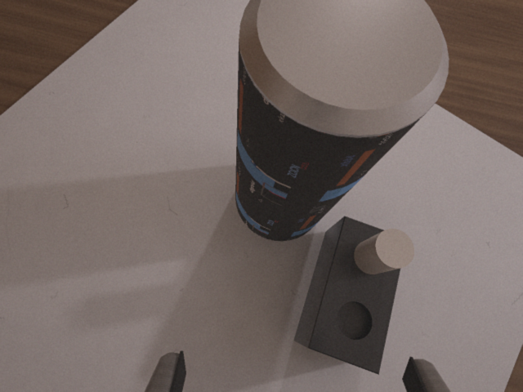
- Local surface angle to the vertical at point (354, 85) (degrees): 90
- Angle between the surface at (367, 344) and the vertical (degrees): 90
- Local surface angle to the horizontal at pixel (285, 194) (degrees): 90
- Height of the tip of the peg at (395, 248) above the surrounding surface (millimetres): 26
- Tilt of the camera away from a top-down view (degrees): 19
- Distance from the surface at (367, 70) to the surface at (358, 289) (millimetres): 110
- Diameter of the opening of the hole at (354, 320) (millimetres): 16
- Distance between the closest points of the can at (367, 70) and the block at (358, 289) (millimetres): 8
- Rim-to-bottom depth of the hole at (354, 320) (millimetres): 6
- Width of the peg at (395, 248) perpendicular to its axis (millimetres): 16
